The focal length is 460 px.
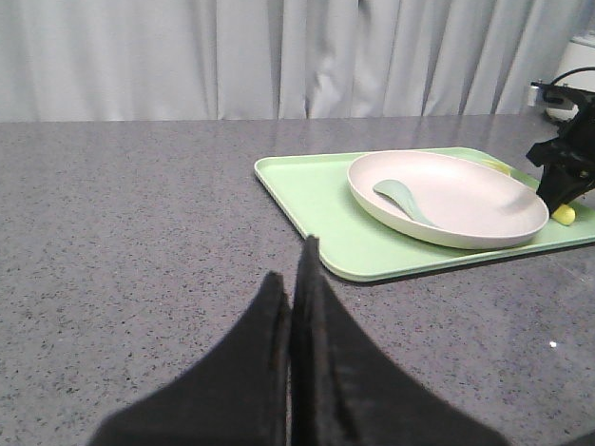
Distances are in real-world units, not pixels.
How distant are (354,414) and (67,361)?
297 millimetres

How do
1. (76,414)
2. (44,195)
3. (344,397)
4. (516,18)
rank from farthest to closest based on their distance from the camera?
(516,18), (44,195), (76,414), (344,397)

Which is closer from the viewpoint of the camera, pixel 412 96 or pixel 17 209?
pixel 17 209

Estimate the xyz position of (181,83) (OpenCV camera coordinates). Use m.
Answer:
(-0.184, -0.221, 0.731)

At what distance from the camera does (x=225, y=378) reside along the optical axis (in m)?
0.071

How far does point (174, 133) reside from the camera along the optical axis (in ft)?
2.284

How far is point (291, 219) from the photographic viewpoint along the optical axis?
48.6 cm

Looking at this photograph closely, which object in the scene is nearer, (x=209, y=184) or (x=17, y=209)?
(x=17, y=209)

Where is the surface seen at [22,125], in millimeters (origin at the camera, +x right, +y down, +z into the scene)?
(-390, -139, 663)

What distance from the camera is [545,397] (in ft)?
1.061

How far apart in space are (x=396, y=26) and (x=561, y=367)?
2.169 ft

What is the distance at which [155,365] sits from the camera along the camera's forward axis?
313mm

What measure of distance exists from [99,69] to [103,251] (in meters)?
0.379

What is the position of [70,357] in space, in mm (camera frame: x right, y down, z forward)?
(-148, 87, 312)

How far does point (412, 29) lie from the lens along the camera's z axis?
0.838m

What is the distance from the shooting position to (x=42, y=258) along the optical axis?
1.310 ft

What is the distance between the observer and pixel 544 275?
18.06 inches

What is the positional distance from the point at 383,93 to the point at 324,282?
0.835 metres

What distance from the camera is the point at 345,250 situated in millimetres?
455

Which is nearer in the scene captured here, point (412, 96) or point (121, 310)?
point (121, 310)

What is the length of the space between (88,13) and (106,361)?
20.57 inches

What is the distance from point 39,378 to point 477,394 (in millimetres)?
281

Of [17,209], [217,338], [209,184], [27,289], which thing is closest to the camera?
[217,338]
